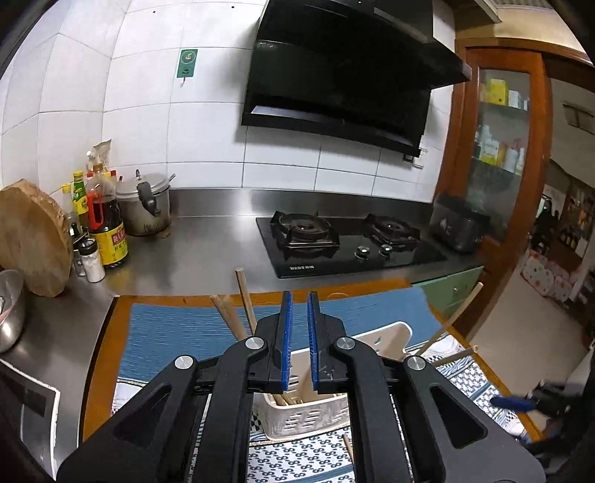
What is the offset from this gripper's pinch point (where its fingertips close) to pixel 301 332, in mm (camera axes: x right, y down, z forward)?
(3, 137, 272)

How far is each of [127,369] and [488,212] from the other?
1.59 m

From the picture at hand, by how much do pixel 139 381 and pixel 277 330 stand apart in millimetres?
342

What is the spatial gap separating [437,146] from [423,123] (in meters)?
0.29

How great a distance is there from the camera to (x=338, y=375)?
0.220 ft

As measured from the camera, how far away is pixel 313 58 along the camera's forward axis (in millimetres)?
681

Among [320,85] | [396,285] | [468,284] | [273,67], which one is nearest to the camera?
[396,285]

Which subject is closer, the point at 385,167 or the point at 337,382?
the point at 337,382

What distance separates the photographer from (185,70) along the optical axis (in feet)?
2.06

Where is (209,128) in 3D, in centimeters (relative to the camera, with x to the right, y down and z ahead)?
(-35.6, -44.3, 78.1)

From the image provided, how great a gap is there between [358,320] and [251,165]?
0.74 m

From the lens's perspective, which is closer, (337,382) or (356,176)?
(337,382)

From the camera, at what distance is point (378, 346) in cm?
27.1

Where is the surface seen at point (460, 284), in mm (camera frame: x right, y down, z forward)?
(772, 215, 893)

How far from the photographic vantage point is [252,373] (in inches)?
2.72

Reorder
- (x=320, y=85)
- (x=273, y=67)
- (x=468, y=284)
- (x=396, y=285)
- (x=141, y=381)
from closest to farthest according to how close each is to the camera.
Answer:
(x=141, y=381), (x=396, y=285), (x=273, y=67), (x=320, y=85), (x=468, y=284)

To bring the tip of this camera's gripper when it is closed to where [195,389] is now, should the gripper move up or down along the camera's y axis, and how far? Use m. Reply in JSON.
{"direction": "down", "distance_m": 0.016}

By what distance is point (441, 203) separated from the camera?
1.00 meters

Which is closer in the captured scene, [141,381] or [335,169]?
[141,381]

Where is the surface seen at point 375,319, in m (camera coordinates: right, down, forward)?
(0.162, 0.170, 0.451)

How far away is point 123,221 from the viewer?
630mm

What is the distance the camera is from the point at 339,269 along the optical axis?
0.69 metres

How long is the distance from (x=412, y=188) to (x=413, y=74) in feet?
2.18

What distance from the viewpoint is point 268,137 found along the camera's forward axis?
0.87 metres

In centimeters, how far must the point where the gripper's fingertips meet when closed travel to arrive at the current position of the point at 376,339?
18.7

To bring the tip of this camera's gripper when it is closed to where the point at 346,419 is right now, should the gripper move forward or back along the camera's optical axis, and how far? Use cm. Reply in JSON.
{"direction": "forward", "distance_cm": 10.9}

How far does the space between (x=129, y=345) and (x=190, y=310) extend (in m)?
0.15
